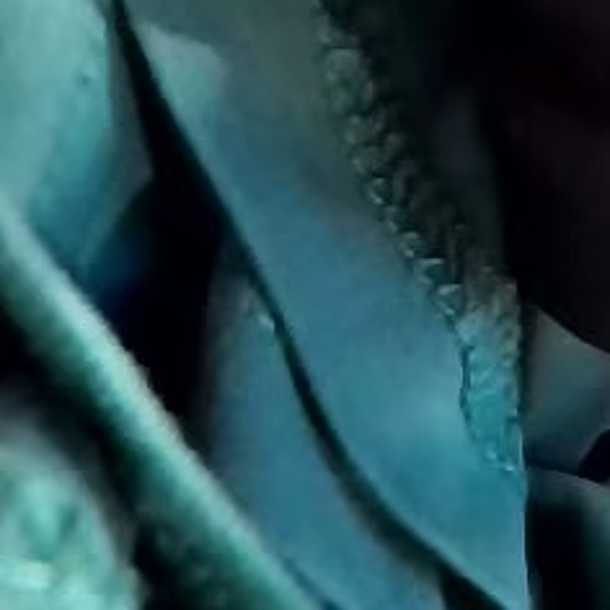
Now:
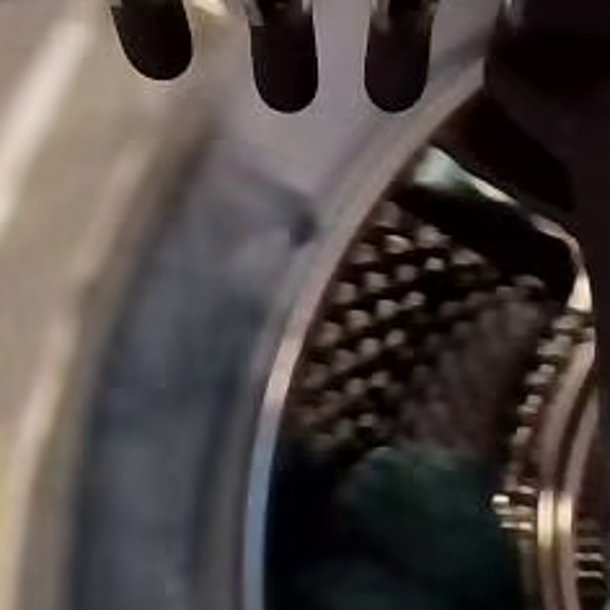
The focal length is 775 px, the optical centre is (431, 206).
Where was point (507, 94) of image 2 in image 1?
on the gripper
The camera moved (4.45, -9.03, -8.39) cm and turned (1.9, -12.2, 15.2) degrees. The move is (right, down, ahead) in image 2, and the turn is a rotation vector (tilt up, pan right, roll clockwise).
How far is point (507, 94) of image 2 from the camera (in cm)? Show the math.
Match in image 1: it moves with the camera, so can't triangulate
Depth ≈ 9.0 cm
